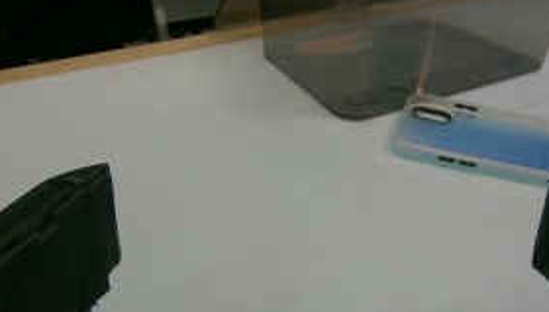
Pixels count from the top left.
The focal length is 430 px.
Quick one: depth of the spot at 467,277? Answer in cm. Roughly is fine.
20 centimetres

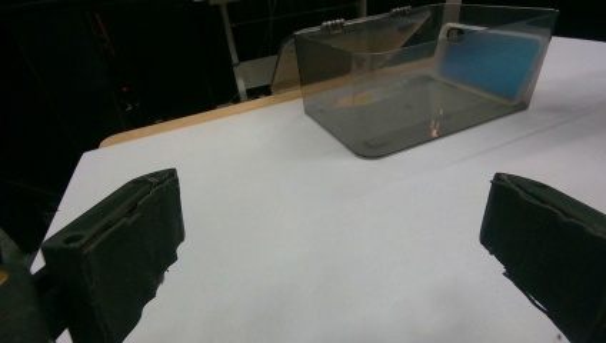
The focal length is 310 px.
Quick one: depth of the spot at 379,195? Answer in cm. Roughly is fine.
25 centimetres

